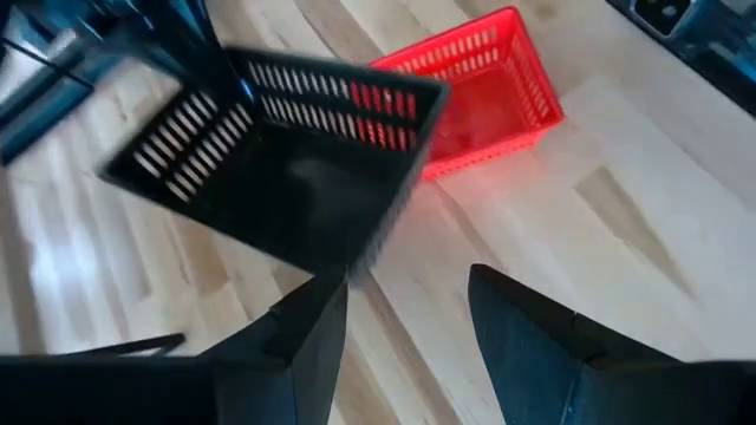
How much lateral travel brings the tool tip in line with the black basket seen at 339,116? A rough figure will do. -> left by 4 centimetres
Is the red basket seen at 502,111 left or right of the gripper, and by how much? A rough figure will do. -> right by 10 centimetres
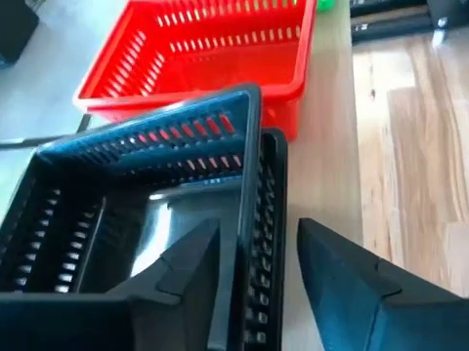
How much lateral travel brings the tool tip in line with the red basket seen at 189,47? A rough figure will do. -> left by 5 centimetres
